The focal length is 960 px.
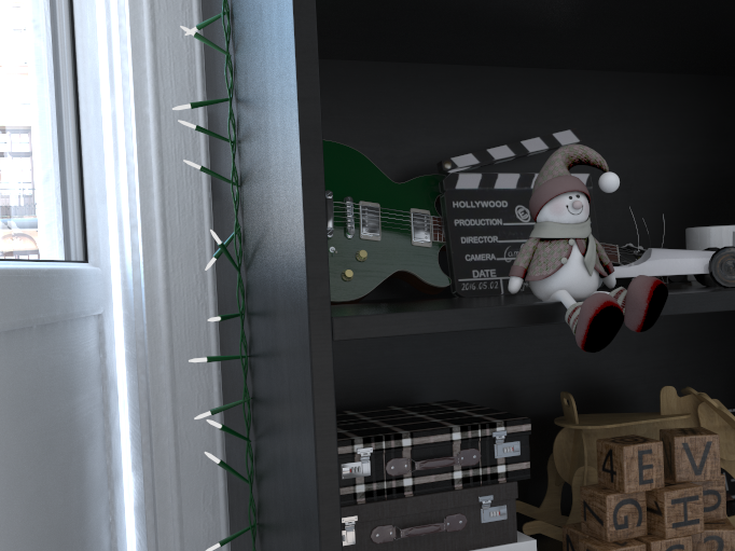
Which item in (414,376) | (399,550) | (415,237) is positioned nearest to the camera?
(399,550)

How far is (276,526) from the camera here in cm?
88

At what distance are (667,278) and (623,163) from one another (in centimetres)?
17

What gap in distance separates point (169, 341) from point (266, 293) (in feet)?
0.81

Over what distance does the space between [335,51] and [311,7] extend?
0.32 metres

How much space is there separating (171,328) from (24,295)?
8.8 inches

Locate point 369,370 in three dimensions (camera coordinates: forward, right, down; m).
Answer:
(1.13, 0.00, 0.11)

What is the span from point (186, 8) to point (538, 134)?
0.46m

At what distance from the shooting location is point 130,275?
110cm

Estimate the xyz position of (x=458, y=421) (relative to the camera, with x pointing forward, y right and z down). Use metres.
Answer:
(0.95, 0.09, 0.15)

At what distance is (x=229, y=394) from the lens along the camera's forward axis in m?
1.04

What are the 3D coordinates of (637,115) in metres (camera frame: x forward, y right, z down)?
(1.27, 0.36, -0.21)

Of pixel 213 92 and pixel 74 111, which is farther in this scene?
pixel 74 111

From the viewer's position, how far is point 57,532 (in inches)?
37.5

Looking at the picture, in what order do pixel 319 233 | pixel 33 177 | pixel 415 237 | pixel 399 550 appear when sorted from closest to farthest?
1. pixel 319 233
2. pixel 399 550
3. pixel 33 177
4. pixel 415 237

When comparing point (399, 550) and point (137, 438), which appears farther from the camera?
point (137, 438)

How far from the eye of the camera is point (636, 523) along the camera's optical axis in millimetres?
975

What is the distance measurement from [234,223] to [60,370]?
236 millimetres

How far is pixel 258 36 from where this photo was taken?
2.80ft

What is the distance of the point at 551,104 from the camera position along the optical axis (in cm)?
123

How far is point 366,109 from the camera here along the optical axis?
3.72 feet

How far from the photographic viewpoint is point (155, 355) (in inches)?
42.3
